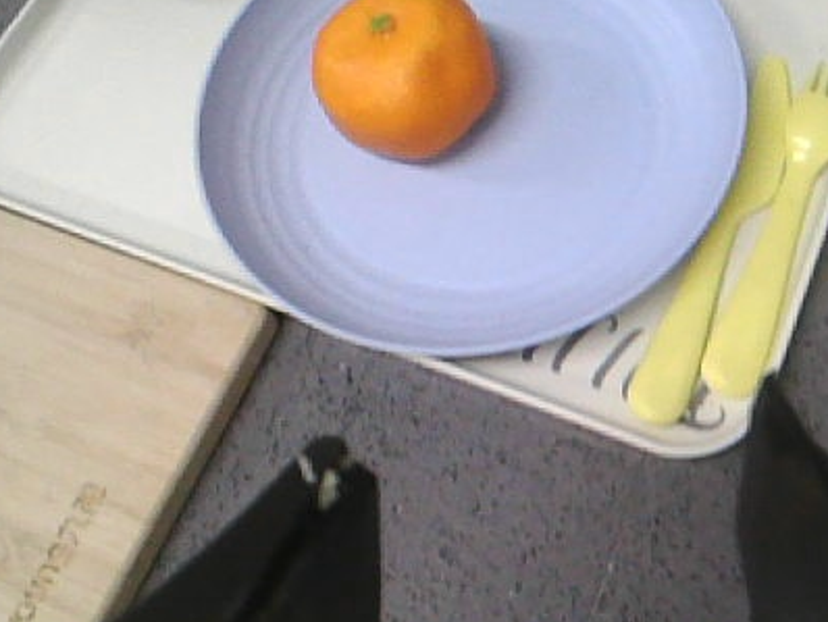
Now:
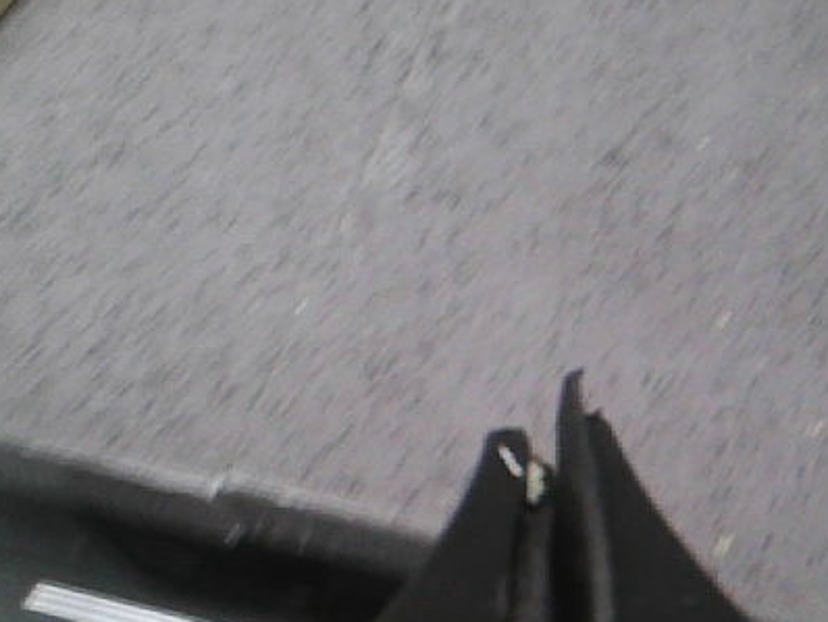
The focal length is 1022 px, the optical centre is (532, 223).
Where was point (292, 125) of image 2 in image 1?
out of view
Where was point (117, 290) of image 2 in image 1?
out of view
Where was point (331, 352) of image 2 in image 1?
out of view
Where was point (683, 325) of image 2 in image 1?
out of view
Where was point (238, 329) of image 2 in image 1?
out of view
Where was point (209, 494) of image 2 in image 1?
out of view
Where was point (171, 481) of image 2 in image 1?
out of view
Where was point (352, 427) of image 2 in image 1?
out of view
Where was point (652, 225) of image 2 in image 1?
out of view
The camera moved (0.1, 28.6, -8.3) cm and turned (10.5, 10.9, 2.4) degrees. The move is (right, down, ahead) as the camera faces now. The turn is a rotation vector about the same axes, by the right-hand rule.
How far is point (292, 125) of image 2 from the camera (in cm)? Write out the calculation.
In image 1: out of view, so can't triangulate
Depth by eye ≈ 37.0 cm
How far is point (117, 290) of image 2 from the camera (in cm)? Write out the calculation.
In image 1: out of view, so can't triangulate
Depth by eye ≈ 32.7 cm
